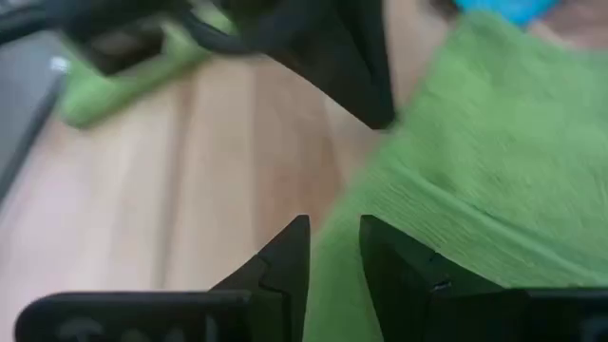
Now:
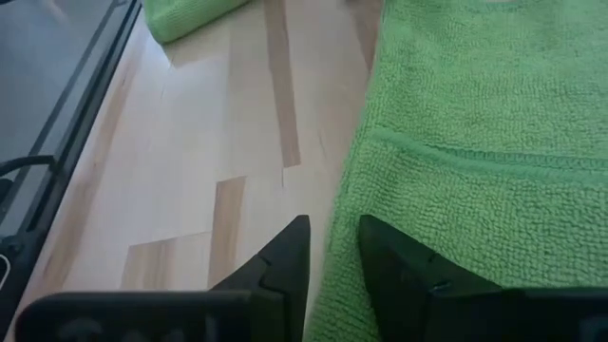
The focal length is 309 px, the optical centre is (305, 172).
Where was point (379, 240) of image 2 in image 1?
on the gripper
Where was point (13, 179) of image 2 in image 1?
out of view
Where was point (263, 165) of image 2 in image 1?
[137, 277]
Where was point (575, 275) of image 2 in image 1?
out of view
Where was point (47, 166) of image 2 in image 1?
out of view
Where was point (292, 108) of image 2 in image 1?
[178, 207]
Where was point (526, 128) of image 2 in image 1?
hidden
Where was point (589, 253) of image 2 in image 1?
out of view
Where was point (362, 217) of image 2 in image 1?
on the gripper
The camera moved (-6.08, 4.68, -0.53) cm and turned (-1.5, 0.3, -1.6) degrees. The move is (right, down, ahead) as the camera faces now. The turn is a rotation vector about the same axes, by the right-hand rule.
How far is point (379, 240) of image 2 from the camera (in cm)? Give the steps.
Match in image 1: it moves with the camera, so can't triangulate
Depth by eye ≈ 8.4 cm
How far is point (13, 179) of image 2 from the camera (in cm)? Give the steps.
Match in image 1: out of view, so can't triangulate
Depth by eye ≈ 16.6 cm
